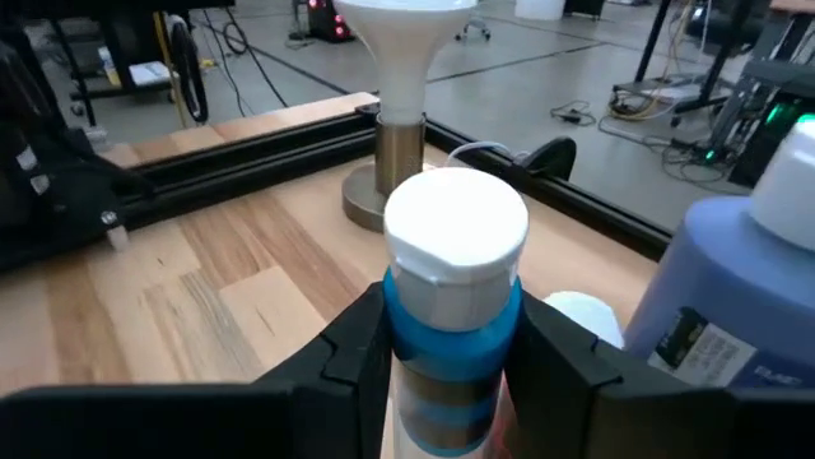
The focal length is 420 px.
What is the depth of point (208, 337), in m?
0.243
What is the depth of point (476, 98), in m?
3.183
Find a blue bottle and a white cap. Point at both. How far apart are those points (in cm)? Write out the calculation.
Blue bottle: pixel (722, 323), depth ~ 9.8 cm
White cap: pixel (456, 216), depth ~ 8.1 cm
Gap in the image plane ~ 7.0 cm
Depth gap = 9.8 - 8.1 = 1.7 cm
Distance = sqrt(gap in the image plane**2 + depth gap**2) = sqrt(7.0**2 + 1.7**2) = 7.2 cm
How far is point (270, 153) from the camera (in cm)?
42.2
